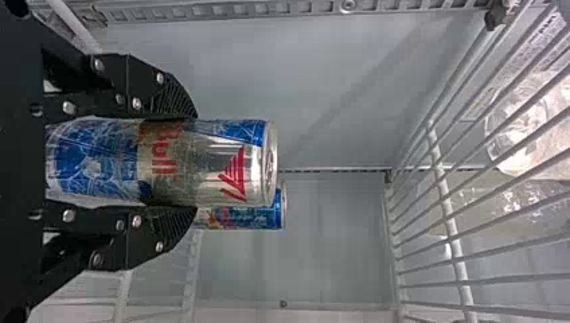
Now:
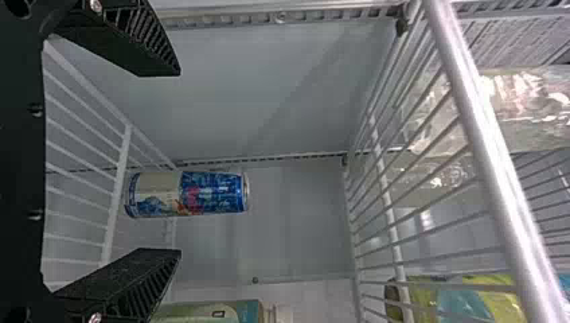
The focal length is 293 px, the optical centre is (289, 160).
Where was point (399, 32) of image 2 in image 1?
[491, 26]
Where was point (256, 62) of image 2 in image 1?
[309, 60]
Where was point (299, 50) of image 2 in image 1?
[360, 47]
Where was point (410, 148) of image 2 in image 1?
[499, 167]
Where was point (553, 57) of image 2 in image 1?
out of view
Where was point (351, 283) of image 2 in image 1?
[393, 316]
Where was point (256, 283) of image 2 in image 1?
[284, 307]
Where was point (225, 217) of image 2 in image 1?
[254, 233]
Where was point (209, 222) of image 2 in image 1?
[236, 236]
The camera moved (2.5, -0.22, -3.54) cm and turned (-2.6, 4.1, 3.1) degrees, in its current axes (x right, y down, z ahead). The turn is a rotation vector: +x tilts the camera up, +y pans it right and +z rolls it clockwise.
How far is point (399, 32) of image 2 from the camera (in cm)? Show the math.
In image 1: (491, 26)
Lens distortion: small
Without the rotation = (491, 26) rotated by (2.6, -4.1, -3.1) degrees = (458, 6)
Parallax in x = 458 − 399 = 59 px
Pixels from centre = 458 − 289 = 169 px
Depth = (focal length × move right − pixels from centre × move ahead) ÷ parallax = (293 × 2.5 − 169 × (-3.54)) ÷ 59 = (732.5 − (-598.26)) ÷ 59 = 1330.76 ÷ 59 = 22.6 cm
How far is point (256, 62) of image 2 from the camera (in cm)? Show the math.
In image 1: (309, 60)
Lens distortion: small
Without the rotation = (309, 60) rotated by (2.6, -4.1, -3.1) degrees = (282, 45)
Parallax in x = 282 − 256 = 26 px
Pixels from centre = 282 − 289 = -7 px
Depth = (focal length × move right − pixels from centre × move ahead) ÷ parallax = (293 × 2.5 − (-7) × (-3.54)) ÷ 26 = (732.5 − 24.78) ÷ 26 = 707.72 ÷ 26 = 27.2 cm
